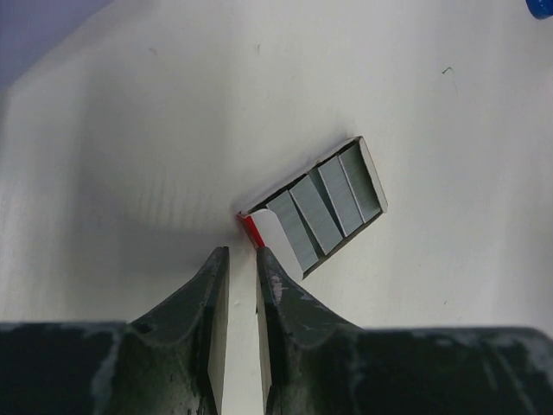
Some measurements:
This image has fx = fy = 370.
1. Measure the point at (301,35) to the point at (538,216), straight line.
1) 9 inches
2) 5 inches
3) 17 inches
1)
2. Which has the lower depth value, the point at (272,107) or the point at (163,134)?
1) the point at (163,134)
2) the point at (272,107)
1)
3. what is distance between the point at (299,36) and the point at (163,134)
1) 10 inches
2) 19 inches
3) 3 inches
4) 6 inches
3)
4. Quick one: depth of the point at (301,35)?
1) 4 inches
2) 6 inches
2)
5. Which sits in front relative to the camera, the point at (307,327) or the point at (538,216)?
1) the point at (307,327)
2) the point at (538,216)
1)
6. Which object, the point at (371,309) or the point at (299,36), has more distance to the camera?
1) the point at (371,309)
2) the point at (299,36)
1)
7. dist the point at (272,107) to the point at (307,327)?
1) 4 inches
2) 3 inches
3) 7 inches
1)
